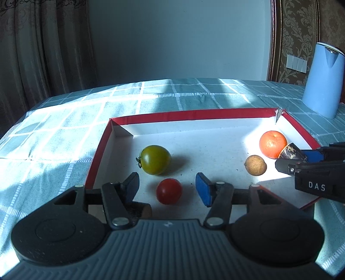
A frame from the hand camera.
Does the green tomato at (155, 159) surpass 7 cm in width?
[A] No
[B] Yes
A
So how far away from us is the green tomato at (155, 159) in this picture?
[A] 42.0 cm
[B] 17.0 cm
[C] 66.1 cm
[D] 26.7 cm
B
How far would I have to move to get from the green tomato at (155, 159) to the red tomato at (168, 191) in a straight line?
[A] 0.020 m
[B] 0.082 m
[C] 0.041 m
C
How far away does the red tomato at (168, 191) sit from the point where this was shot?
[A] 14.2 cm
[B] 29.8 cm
A
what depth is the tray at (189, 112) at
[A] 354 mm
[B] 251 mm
B
